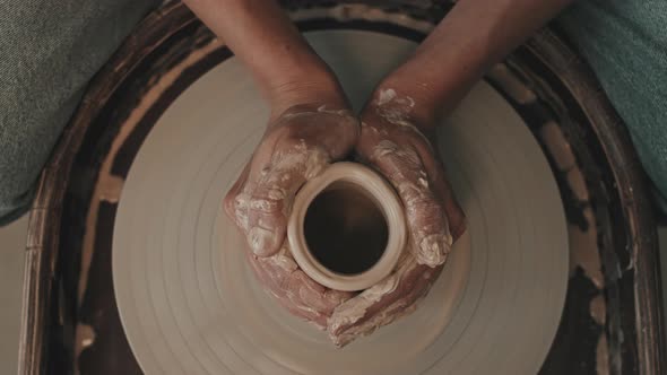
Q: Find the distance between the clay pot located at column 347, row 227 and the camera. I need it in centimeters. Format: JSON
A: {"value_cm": 60.6}
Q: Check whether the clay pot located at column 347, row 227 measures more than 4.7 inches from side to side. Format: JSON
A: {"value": false}
